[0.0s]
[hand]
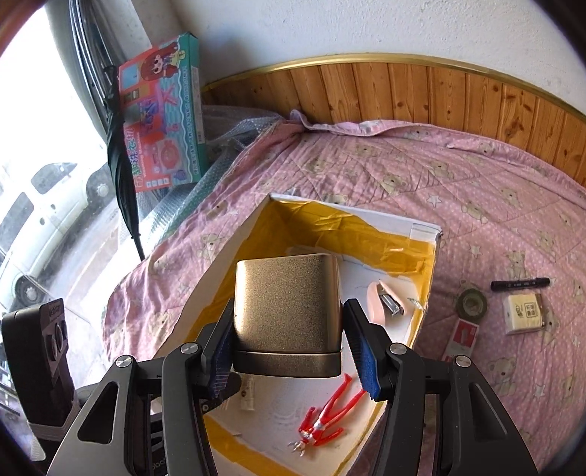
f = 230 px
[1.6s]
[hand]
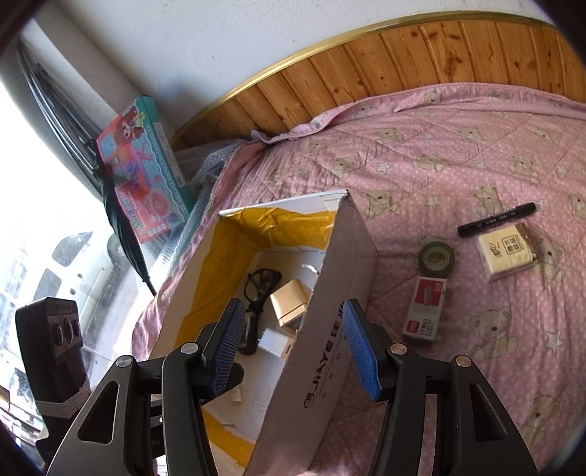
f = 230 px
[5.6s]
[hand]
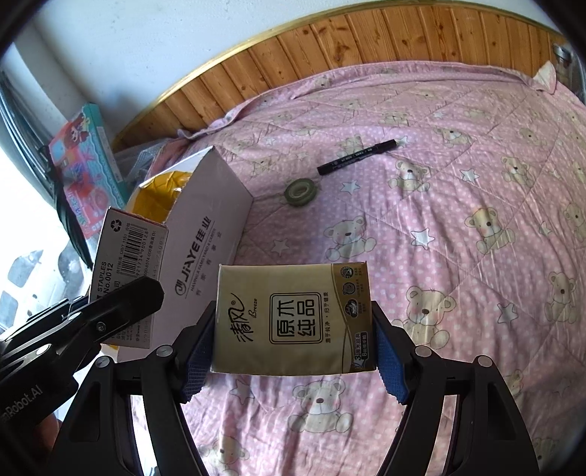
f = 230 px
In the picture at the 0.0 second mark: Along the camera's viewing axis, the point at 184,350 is 2.8 in out.
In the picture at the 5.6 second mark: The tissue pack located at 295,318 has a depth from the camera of 3.7 in.
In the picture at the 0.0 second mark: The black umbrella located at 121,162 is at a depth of 19.3 in.
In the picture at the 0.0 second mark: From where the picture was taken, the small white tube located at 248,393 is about 9.8 in away.
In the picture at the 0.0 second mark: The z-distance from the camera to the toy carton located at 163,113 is 21.1 in.
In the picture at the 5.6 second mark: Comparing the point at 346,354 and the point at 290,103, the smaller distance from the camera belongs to the point at 346,354.
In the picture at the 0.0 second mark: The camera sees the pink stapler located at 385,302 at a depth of 10.5 in.
